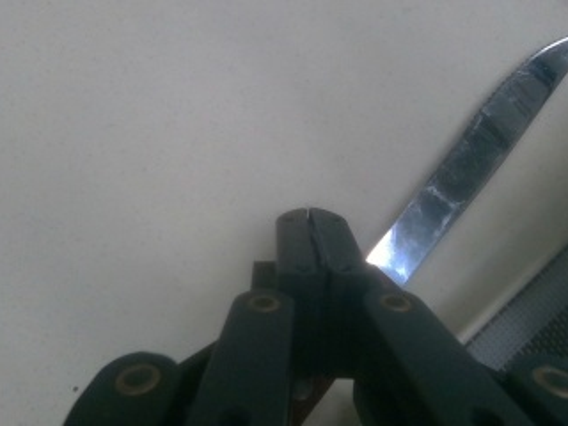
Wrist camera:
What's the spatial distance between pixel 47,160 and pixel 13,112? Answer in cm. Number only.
1.8
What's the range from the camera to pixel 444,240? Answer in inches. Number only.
4.8
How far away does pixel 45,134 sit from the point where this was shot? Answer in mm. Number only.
114
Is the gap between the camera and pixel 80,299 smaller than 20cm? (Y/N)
Y.
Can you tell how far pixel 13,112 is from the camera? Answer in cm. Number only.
11.3
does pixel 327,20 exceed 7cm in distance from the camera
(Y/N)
Y.
